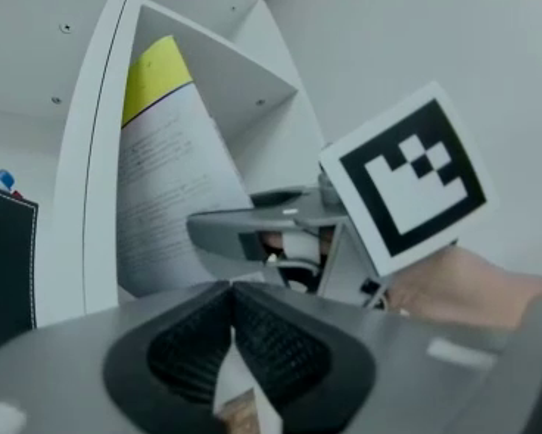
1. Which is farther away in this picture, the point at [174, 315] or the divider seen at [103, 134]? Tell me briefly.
The divider seen at [103, 134] is more distant.
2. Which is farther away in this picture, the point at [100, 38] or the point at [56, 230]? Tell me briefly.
The point at [100, 38] is more distant.
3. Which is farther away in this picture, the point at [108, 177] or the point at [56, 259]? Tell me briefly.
The point at [108, 177] is more distant.
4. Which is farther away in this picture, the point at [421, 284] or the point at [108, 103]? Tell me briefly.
The point at [421, 284] is more distant.
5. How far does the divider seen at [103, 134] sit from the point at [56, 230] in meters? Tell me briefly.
Approximately 0.058 m.
